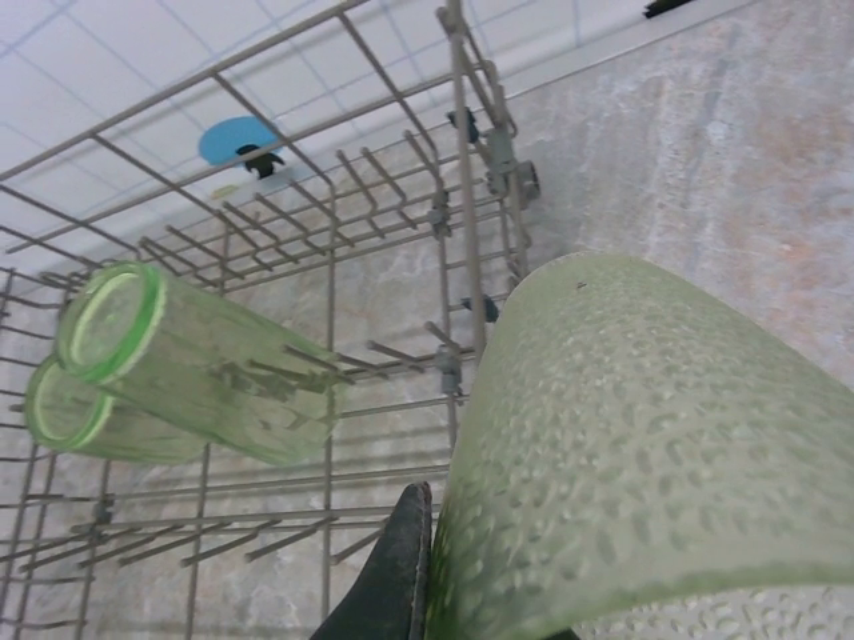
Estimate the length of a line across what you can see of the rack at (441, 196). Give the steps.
Real size: about 35.5 cm
Opposite edges: (269, 38), (269, 588)
Size in the image = 588 - 38 = 550 px
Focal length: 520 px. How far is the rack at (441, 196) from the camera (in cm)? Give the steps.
Depth = focal length * real size / size in the image = 520 * 35.5 / 550 = 33.6 cm
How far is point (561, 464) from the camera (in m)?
0.065
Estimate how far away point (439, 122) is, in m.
0.452
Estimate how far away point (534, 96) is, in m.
0.405
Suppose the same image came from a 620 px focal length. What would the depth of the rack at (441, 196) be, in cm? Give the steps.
Depth = focal length * real size / size in the image = 620 * 35.5 / 550 = 40.0 cm
